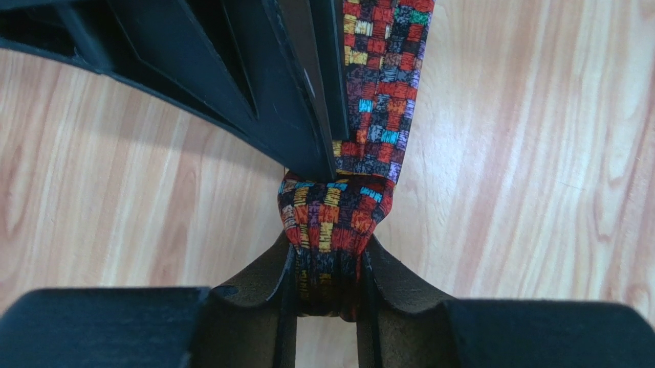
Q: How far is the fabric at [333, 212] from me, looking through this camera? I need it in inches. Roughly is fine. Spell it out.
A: Four inches.
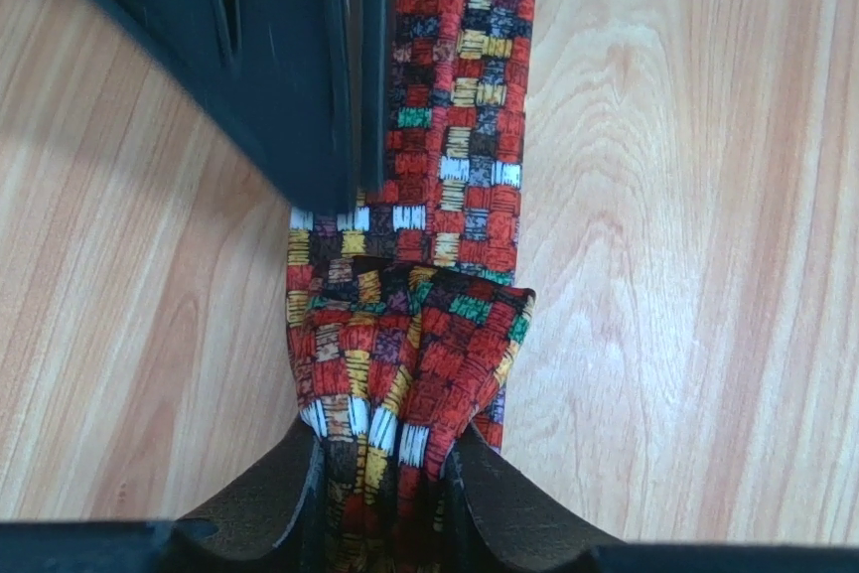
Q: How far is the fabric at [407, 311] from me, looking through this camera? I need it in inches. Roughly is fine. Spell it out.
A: Five inches.
